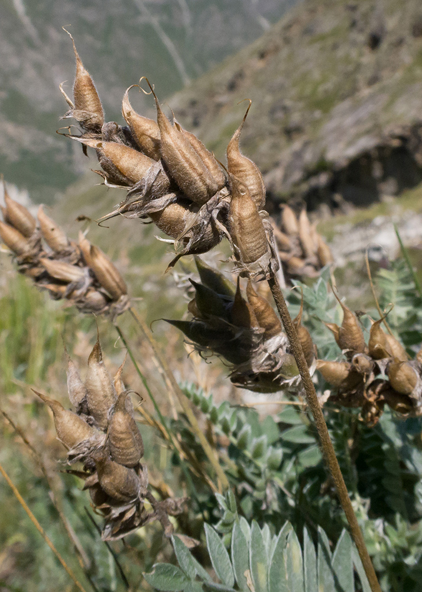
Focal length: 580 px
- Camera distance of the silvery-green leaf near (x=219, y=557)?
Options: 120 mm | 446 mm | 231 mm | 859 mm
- 120 mm
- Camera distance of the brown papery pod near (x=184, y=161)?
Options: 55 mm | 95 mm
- 95 mm
